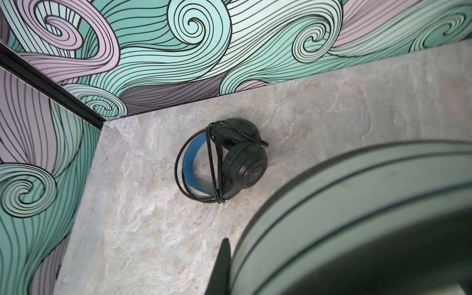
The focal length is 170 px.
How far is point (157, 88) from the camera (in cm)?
51.9
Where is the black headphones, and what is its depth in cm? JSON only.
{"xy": [233, 133], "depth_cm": 34.5}
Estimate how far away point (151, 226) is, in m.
0.40
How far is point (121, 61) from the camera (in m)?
0.44
